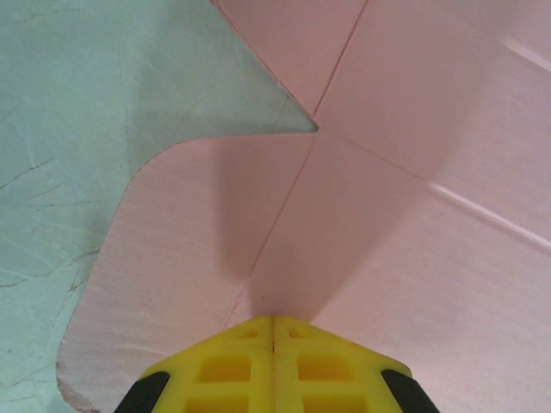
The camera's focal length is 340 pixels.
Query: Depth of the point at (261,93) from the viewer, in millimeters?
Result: Roughly 86 millimeters from the viewpoint.
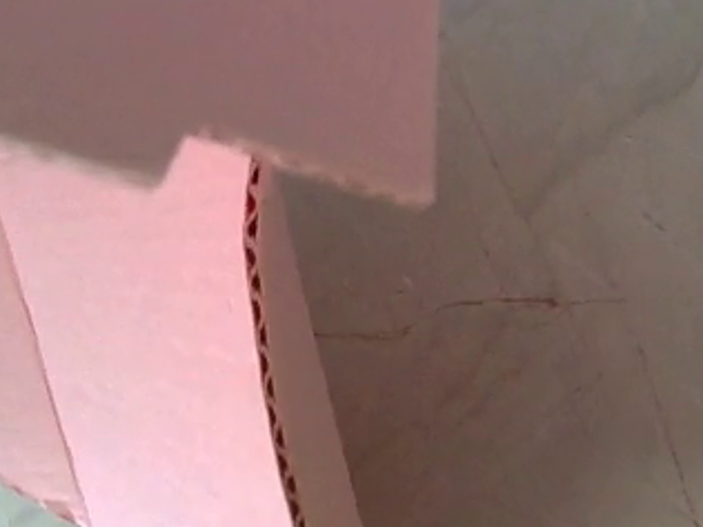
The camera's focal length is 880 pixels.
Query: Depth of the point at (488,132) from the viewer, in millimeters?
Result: Roughly 159 millimeters from the viewpoint.
